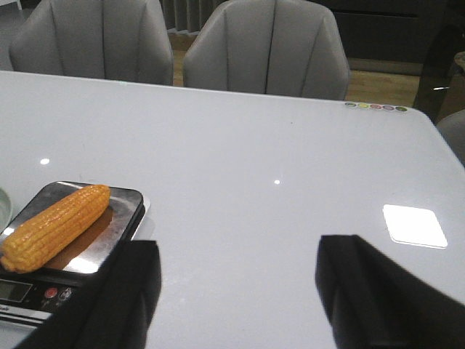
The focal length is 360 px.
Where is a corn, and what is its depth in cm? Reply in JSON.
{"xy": [38, 240], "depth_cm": 35.6}
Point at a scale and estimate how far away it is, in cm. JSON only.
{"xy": [31, 296], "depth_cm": 36.1}
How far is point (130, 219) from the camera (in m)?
0.433
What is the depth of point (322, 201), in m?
0.536
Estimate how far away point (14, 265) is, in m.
0.345
